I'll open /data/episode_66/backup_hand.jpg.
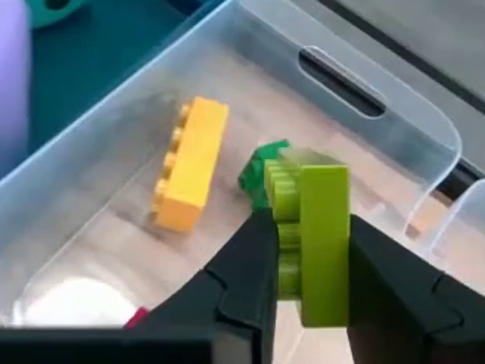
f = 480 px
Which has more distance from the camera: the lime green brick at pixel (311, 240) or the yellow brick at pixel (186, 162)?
The yellow brick.

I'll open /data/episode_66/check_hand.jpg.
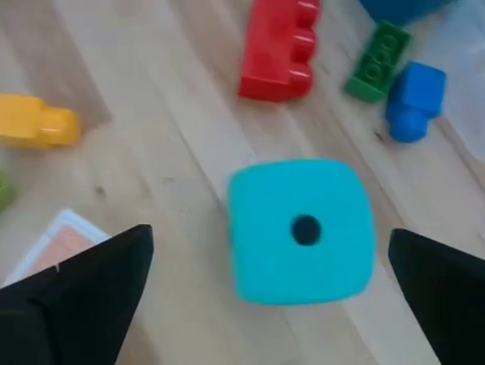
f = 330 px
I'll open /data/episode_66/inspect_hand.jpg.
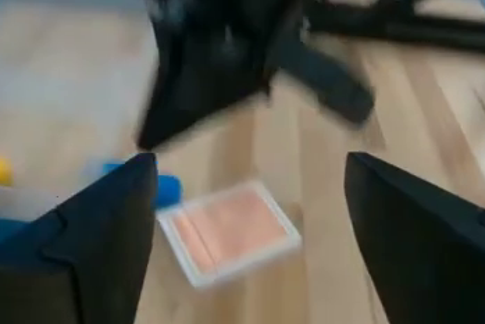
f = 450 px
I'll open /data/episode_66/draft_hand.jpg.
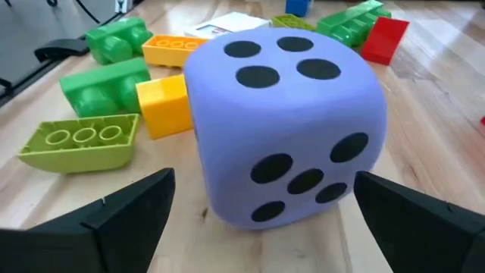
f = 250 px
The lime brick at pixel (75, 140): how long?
2.6 inches.

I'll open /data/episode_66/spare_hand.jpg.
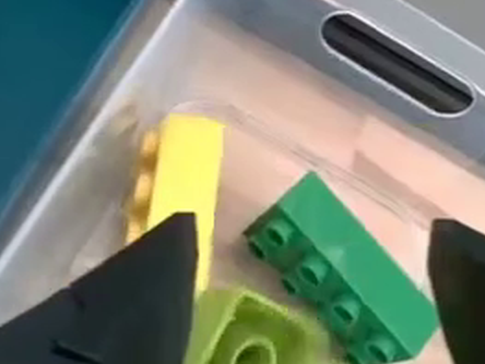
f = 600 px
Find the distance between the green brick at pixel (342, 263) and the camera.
7.4 inches.

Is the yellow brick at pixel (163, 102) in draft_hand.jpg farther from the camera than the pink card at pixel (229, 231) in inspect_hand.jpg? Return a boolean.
False

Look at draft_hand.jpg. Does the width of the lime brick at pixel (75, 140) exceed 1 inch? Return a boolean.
True

